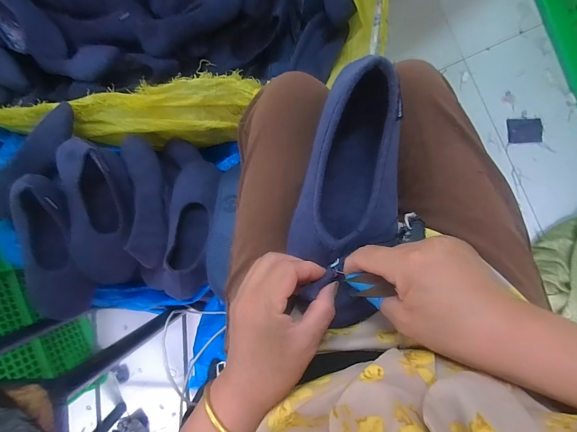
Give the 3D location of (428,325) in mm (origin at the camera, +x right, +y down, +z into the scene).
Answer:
(94, 74, 199)

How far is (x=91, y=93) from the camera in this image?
0.579 metres

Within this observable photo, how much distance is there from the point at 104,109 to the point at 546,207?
1.038 m

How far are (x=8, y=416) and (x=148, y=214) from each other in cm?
33.4

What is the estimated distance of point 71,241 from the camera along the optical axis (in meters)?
0.531

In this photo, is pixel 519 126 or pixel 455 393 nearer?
pixel 455 393

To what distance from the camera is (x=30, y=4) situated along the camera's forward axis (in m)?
0.622

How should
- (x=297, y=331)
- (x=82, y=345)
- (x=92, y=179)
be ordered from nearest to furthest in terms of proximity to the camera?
1. (x=297, y=331)
2. (x=92, y=179)
3. (x=82, y=345)

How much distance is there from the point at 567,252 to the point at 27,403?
1.033 m

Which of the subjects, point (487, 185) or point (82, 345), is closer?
point (487, 185)

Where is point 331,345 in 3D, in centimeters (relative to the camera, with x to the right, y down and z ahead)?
(3.7, 11.3, 26.0)

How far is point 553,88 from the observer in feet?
2.480

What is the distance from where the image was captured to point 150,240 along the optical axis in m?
0.549

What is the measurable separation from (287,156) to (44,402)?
1.218ft

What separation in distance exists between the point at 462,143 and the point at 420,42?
622 millimetres

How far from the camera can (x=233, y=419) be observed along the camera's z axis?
8.91 inches

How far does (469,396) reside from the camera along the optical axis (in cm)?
15.5

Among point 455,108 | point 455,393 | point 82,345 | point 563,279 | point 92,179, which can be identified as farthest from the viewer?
point 82,345

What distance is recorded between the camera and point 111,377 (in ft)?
2.773

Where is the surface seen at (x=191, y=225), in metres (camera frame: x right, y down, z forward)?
(-0.179, 0.018, 0.547)

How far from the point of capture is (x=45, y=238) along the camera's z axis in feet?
1.692

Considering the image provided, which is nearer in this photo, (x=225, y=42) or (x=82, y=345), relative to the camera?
(x=225, y=42)
